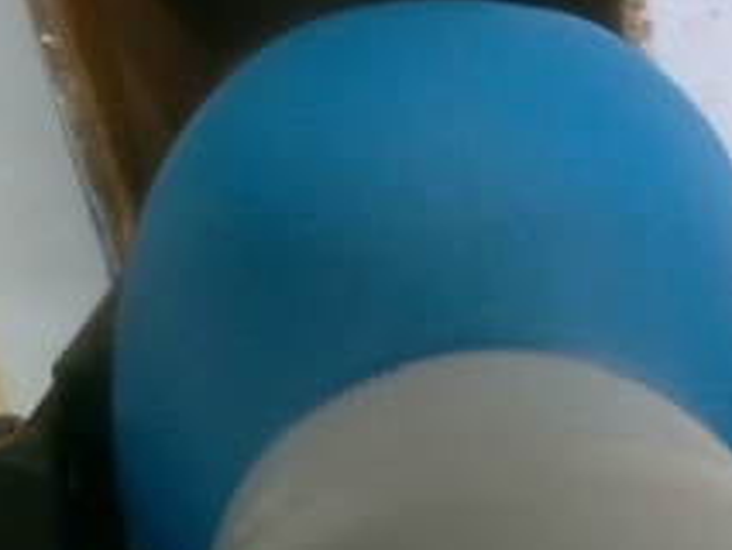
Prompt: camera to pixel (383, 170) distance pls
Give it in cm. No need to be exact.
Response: About 8 cm

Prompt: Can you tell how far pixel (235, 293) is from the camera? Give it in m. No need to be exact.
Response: About 0.08 m

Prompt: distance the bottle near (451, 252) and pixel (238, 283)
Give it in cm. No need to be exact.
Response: About 2 cm

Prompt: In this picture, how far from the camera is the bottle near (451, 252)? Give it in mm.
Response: About 77 mm

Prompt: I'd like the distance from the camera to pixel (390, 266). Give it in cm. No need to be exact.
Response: About 8 cm

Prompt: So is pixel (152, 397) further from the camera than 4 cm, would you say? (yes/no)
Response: Yes

